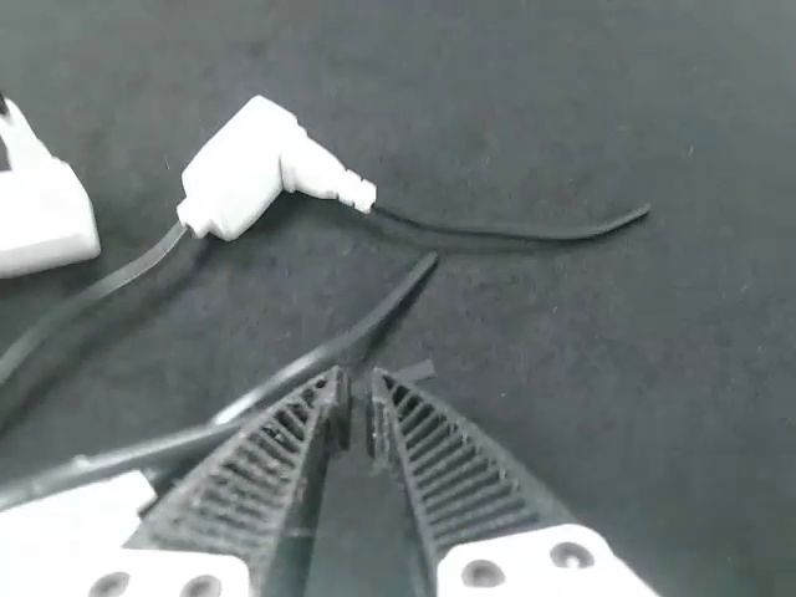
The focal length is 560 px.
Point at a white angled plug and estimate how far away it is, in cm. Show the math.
Pixel: (250, 168)
Opposite edges: (233, 239), (316, 143)
Apparent size = sqrt((316 - 233)**2 + (239 - 143)**2) = 127 px
Physical size ~ 4.9 cm
Depth = focal length * physical size / apparent size = 560 * 4.9 / 127 = 21.6 cm
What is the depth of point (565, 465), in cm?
18.8
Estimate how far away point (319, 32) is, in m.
0.265
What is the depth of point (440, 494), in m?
0.090
